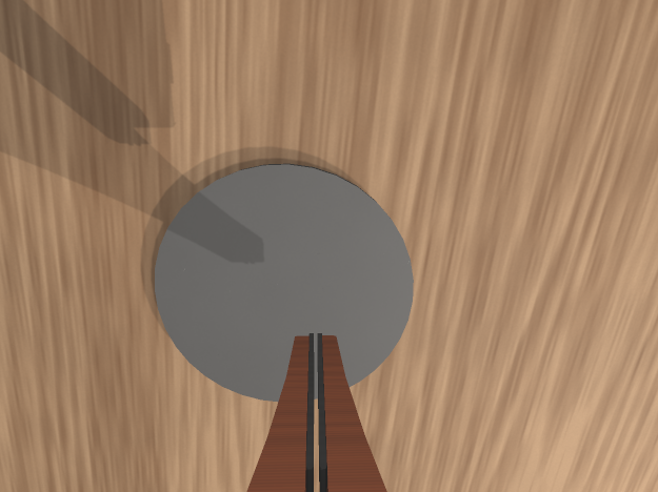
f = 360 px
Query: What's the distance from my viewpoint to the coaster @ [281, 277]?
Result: Approximately 13.0cm.
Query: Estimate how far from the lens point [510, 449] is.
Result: Approximately 16.2cm.
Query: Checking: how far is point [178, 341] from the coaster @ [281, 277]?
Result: Approximately 4.8cm.
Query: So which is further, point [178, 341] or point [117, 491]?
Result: Point [117, 491].
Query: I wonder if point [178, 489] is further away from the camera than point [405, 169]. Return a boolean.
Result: True
